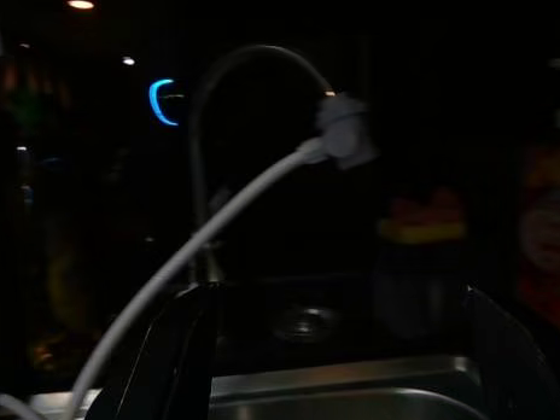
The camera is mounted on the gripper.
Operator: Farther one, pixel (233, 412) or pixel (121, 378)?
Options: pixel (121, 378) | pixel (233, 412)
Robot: pixel (233, 412)
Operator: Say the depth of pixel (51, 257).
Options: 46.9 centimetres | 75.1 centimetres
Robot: 46.9 centimetres
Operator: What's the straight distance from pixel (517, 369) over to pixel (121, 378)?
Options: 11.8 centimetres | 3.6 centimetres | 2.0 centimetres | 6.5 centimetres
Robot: 6.5 centimetres
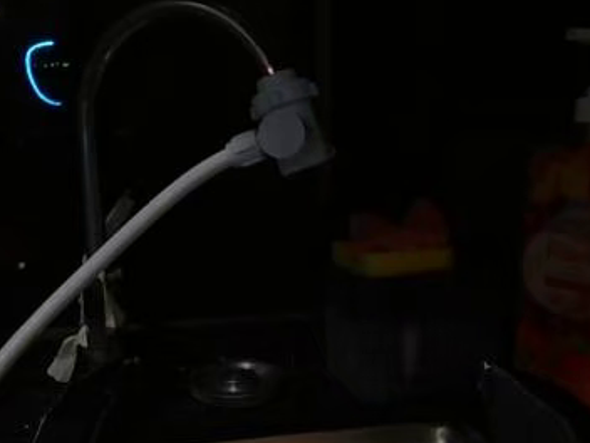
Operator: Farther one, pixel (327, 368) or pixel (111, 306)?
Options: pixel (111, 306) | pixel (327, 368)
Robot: pixel (327, 368)
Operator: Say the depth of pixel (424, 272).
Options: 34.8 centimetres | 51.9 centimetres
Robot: 51.9 centimetres
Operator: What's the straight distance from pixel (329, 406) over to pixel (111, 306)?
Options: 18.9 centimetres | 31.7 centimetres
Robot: 18.9 centimetres
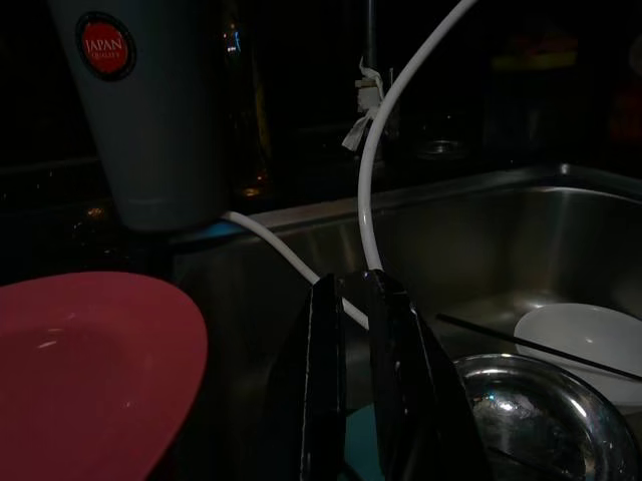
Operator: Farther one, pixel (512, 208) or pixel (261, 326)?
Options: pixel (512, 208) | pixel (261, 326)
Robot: pixel (512, 208)
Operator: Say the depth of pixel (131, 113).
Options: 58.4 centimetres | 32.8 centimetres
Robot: 32.8 centimetres
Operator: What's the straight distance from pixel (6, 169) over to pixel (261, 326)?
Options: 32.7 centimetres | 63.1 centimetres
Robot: 32.7 centimetres
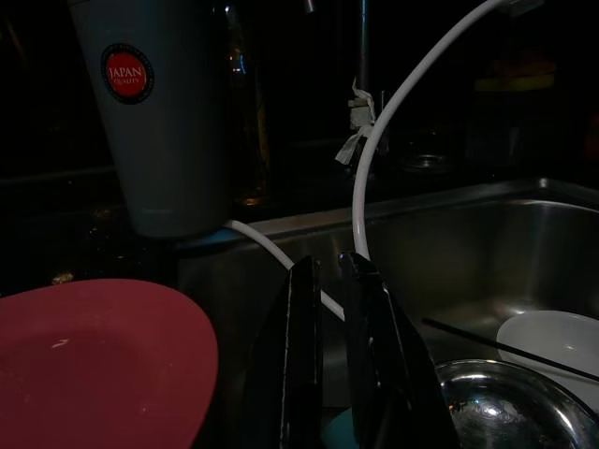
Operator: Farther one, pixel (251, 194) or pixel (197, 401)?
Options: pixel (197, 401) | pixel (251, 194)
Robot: pixel (251, 194)
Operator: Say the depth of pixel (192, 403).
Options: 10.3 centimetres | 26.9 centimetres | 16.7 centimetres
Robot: 16.7 centimetres
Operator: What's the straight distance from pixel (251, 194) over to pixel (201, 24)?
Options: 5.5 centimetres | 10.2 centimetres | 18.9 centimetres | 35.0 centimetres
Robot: 18.9 centimetres
